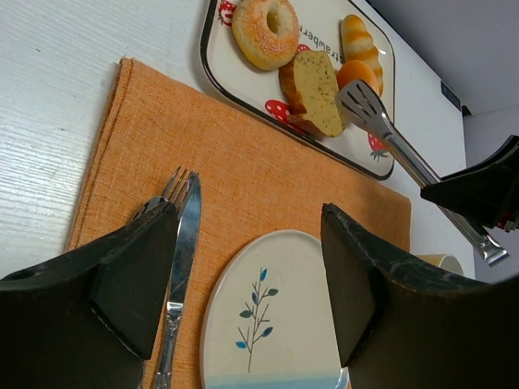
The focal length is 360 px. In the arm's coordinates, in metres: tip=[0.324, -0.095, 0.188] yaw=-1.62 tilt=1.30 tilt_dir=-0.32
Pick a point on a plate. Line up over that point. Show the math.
Plate: at (268, 314)
Spot straight below the gripper: (99, 242)
Error right in the picture ≈ 0.164 m
Error up in the picture ≈ -0.056 m
Picture right, in the arm's axes = (cos(yaw), sin(yaw)) = (cos(-1.62), sin(-1.62)) = (-0.049, -0.999)
Picture up, in the arm's axes = (-sin(yaw), cos(yaw)) = (0.999, -0.049)
Move = error right · picture right + error up · picture up = 0.164 · (-0.049, -0.999) + (-0.056) · (0.999, -0.049) = (-0.064, -0.161) m
Target = tip + move = (0.324, -0.095) + (-0.064, -0.161) = (0.260, -0.256) m
Distance to move = √((-0.064)² + (-0.161)²) = 0.173 m
Lined up to begin with (within 0.02 m)? 0.173 ≥ 0.02, so no
